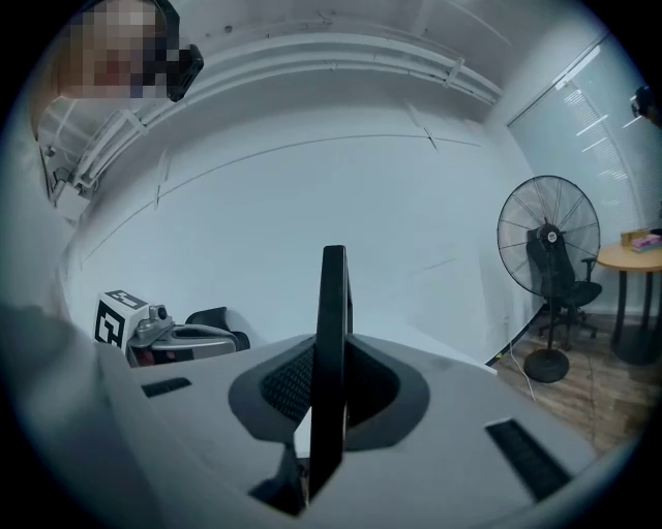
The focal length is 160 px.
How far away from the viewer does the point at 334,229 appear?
924 millimetres

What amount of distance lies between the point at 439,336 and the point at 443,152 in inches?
59.95

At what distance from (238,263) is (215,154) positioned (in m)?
0.95

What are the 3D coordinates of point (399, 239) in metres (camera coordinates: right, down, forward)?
(0.427, -0.134, 0.943)

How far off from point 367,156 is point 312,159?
15.49 inches

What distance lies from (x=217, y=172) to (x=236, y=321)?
107.6 cm

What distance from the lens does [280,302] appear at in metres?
0.87

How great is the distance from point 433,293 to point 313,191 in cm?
103.0

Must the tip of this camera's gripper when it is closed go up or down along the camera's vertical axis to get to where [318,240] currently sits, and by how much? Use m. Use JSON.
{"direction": "up", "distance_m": 0.171}

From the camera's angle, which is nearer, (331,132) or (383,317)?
(383,317)

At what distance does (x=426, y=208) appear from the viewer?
97.9 centimetres

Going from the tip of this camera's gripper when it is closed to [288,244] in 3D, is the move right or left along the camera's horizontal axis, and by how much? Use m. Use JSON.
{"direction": "left", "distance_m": 0.256}

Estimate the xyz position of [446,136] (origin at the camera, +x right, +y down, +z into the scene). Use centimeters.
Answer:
(112.0, -121.8, 109.1)

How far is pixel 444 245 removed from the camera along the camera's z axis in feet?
3.15

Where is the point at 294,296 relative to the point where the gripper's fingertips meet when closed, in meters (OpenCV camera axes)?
(-0.214, 0.154, 0.768)

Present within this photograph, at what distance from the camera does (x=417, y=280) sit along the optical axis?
36.32 inches

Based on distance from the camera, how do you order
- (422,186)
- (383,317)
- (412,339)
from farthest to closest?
(422,186)
(383,317)
(412,339)

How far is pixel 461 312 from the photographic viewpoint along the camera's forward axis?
92.0 cm

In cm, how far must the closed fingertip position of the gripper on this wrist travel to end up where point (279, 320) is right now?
86.3

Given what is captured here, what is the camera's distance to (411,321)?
0.89m

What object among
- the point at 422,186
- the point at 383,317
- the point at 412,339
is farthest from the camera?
the point at 422,186

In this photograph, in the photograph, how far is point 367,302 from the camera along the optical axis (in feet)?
2.93

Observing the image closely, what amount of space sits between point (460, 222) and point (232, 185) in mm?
1700

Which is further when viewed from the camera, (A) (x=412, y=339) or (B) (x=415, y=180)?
(B) (x=415, y=180)

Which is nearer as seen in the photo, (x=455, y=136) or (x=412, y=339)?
(x=412, y=339)

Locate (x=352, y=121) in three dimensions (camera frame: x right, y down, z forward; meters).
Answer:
(0.162, -1.152, 1.037)

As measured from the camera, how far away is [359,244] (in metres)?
0.93
